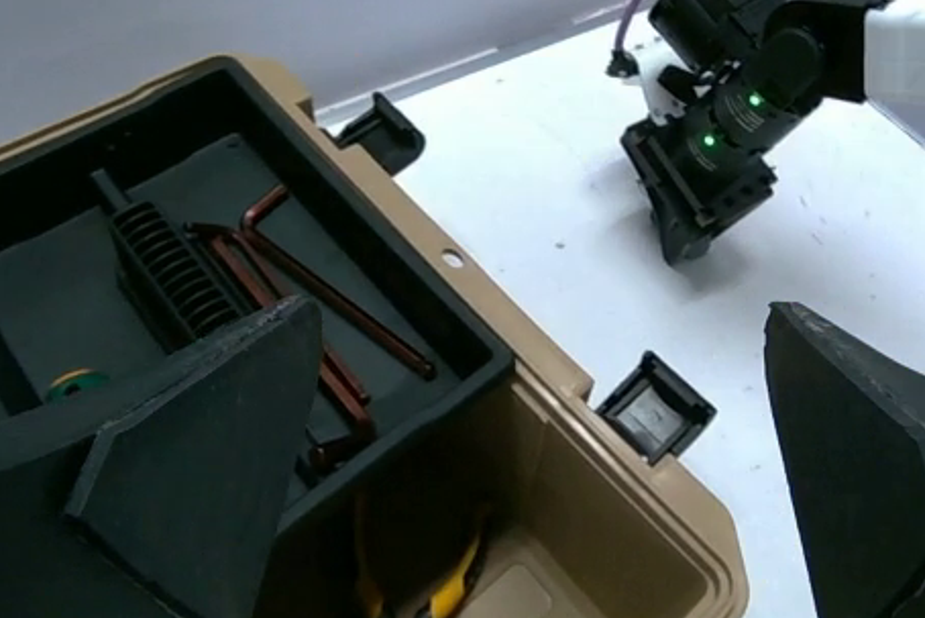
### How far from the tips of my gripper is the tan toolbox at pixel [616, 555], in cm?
31

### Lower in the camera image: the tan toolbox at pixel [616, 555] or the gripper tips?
the tan toolbox at pixel [616, 555]

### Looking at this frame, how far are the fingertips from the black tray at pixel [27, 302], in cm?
41

